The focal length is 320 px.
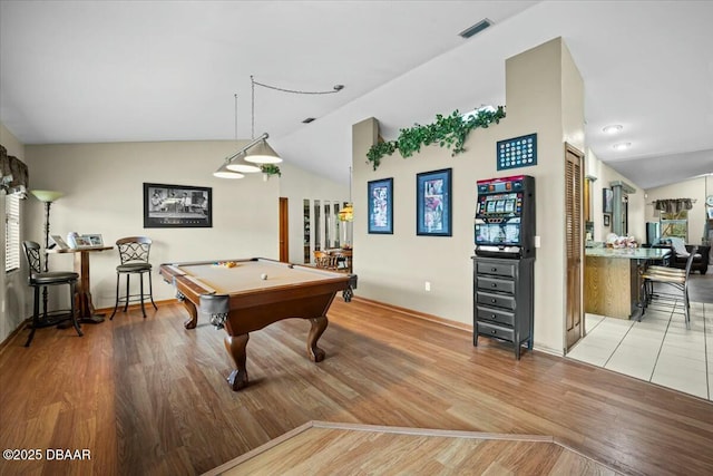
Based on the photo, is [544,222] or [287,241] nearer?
[544,222]

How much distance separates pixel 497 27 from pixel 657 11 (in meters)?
1.21

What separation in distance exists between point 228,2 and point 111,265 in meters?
4.49

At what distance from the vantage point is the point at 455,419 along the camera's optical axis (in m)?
2.11

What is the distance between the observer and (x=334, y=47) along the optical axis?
312cm

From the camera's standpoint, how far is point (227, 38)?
273cm

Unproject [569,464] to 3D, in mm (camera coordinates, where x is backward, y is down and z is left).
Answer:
(-1718, 1195, -1128)

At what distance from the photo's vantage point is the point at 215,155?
5.86m

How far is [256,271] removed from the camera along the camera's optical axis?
3541 mm

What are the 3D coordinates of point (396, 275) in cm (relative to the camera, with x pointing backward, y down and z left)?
(-490, 57, -60)

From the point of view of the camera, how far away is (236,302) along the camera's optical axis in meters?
2.24

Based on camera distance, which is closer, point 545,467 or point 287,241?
point 545,467

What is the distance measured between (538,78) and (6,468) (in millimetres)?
4787

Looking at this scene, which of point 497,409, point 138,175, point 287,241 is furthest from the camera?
point 287,241

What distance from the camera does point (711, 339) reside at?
139 inches

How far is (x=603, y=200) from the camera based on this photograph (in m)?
7.05

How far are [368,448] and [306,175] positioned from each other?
8.67 metres

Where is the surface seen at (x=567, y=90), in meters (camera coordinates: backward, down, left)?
(-3.18, -1.44, -2.07)

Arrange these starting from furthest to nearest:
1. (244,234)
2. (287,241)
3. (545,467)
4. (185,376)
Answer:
(287,241)
(244,234)
(185,376)
(545,467)

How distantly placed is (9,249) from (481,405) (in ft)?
17.6

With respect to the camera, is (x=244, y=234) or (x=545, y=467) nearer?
(x=545, y=467)

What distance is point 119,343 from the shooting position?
3537mm

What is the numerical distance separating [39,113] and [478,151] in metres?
4.84
